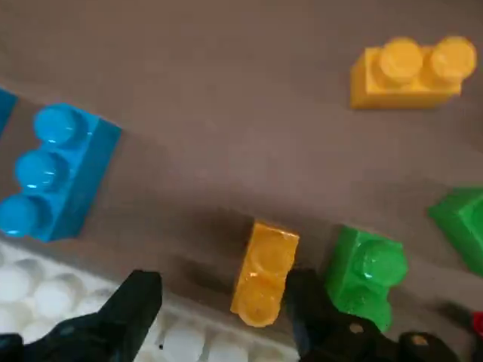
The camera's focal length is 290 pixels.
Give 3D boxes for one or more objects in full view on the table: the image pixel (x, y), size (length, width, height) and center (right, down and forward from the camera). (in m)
- orange toy brick: [402, 73], [0.063, 0.032, 0.055], [0.113, -0.071, 0.203] m

